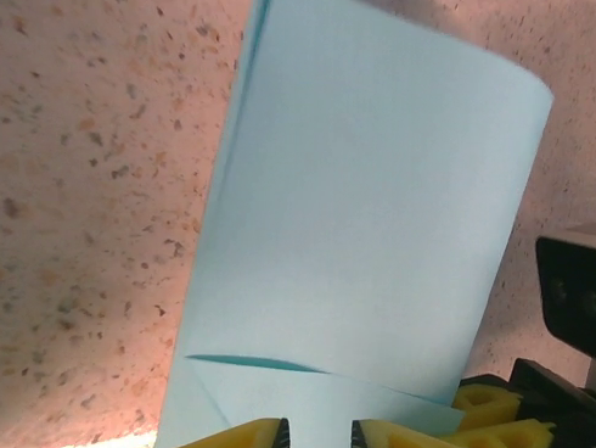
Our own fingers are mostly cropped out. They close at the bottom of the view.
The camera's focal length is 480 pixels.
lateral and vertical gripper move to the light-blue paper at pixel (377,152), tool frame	17 millimetres to the right, 39 millimetres up
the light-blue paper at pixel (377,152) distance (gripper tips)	88 millimetres
